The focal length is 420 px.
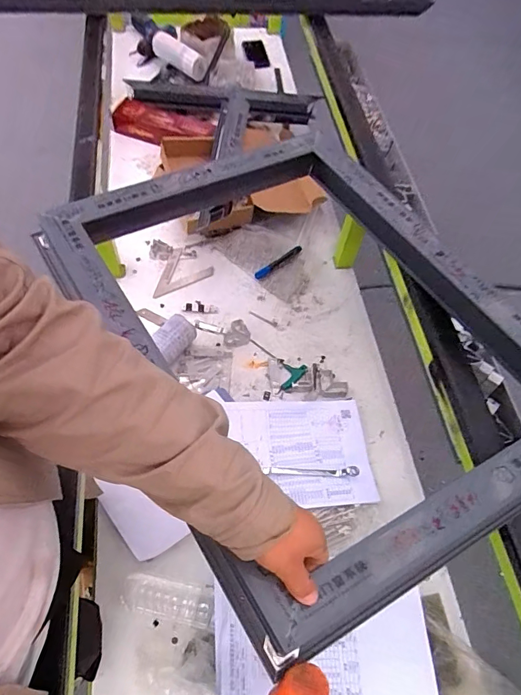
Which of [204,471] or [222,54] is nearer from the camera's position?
[204,471]

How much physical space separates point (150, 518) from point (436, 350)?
53.8 centimetres

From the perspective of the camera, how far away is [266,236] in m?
1.12

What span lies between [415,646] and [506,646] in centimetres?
79.7

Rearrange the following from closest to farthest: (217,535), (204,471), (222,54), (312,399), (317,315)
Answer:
(204,471) → (217,535) → (312,399) → (317,315) → (222,54)

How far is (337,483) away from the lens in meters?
0.72

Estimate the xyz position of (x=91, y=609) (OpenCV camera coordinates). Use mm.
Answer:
(-255, 394, 544)

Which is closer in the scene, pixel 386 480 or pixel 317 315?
pixel 386 480

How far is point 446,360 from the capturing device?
2.196 ft

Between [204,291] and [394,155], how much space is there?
22.68 inches

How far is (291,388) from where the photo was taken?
874mm

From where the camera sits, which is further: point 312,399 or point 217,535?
point 312,399

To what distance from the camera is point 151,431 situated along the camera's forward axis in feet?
1.01

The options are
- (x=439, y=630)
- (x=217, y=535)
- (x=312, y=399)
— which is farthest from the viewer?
(x=312, y=399)

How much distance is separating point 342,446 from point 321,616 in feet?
1.39

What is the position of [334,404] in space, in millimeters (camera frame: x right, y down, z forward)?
(146, 125, 832)

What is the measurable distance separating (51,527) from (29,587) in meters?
0.06

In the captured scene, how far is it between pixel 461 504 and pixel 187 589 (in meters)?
0.42

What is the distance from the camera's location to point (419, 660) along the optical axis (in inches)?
19.85

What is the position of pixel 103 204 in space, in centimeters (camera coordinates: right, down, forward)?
(-24.9, -21.1, 71.9)

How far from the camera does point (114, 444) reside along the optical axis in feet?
1.01

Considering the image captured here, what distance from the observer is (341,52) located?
4.405 feet

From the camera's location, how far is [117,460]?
315 mm
